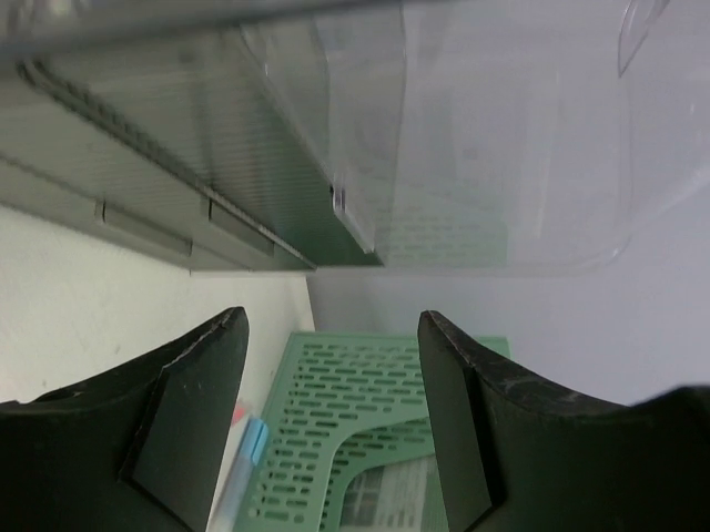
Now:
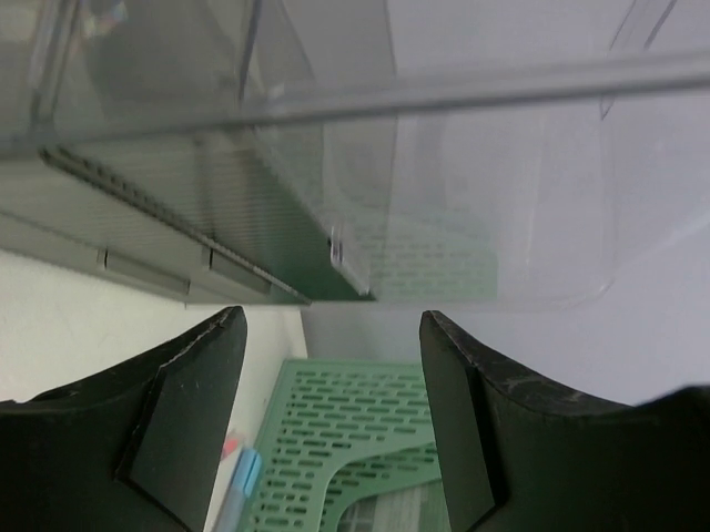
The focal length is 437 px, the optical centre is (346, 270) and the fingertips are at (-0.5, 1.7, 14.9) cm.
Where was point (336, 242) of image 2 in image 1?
[338, 189]
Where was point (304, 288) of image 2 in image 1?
[309, 251]
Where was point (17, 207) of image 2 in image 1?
[10, 146]
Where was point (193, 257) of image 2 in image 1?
[192, 208]
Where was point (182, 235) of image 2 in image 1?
[179, 181]
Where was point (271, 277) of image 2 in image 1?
[275, 237]
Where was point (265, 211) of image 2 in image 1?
[267, 156]
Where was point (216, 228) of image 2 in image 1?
[216, 178]
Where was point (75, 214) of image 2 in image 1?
[69, 155]
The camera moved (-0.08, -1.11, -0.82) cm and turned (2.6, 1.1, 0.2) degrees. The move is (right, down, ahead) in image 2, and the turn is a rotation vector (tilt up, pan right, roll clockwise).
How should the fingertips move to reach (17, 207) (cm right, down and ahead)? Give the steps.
In image 1: (10, 146)
Lens distortion: small
With the camera's turn undone = (10, 146) rotated by (-2.6, -1.1, -0.2) degrees = (0, 167)
Parallax in y = 167 - 207 = -40 px
Pixels from centre = 167 - 270 = -103 px
Depth = (focal length × move down - pixels from centre × move ahead) / parallax = (437 × (-1.11) - (-103) × (-0.82)) / (-40) = (-485.07 - 84.46) / (-40) = -569.53 / (-40) = 14.2 cm
Right of the camera ≈ -10.9 cm
Down from the camera ≈ -2.1 cm
From the fingertips = (right, down, depth) - fingertips = (-10.9, -2.1, 14.2) - (-0.5, 1.7, 14.9) = (-10.4, -3.8, -0.7) cm
Would closing now pinch that exact spot? no
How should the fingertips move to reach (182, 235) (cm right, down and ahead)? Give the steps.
In image 1: (179, 181)
Lens distortion: small
With the camera's turn undone = (179, 181) rotated by (-2.6, -1.1, -0.2) degrees = (170, 201)
Parallax in y = 201 - 235 = -34 px
Pixels from centre = 201 - 270 = -69 px
Depth = (focal length × move down - pixels from centre × move ahead) / parallax = (437 × (-1.11) - (-69) × (-0.82)) / (-34) = (-485.07 - 56.58) / (-34) = -541.65 / (-34) = 15.9 cm
Right of the camera = (x - centre x) × depth / focal length = (182 - 346) × 15.9 / 437 = -6.0 cm
Down from the camera = (y - centre y) × depth / focal length = (235 - 270) × 15.9 / 437 = -1.3 cm
From the fingertips = (right, down, depth) - fingertips = (-6.0, -1.3, 15.9) - (-0.5, 1.7, 14.9) = (-5.5, -3.0, 1.0) cm
Would closing now pinch that exact spot? no
